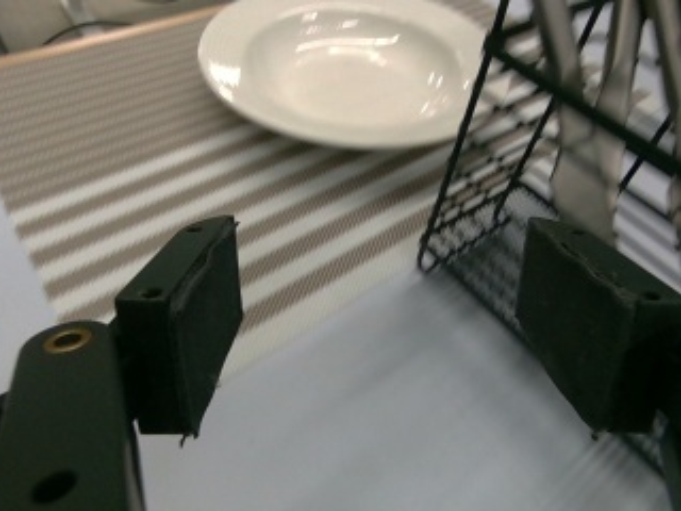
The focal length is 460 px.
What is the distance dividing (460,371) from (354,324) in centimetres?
5.4

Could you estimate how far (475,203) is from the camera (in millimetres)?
279

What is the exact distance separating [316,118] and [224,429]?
20.3 cm

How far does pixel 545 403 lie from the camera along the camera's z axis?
0.673ft

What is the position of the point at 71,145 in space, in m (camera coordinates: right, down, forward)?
(-0.167, -0.068, 0.289)

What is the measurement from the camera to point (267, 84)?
32.0 cm

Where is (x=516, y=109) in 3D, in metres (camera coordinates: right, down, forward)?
(0.131, -0.108, 0.339)

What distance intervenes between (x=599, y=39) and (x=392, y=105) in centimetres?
24.2

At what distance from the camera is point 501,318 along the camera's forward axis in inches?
8.97

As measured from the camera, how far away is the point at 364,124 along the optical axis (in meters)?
0.310

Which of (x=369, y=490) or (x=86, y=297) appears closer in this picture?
(x=369, y=490)

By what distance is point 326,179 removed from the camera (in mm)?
283

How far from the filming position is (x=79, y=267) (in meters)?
0.235

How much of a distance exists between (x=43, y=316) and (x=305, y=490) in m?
0.145

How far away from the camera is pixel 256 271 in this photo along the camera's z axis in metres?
0.239

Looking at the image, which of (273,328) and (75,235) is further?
(75,235)

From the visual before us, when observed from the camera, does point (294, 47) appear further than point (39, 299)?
Yes

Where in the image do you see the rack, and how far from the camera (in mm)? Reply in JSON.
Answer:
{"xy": [496, 213], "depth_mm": 265}
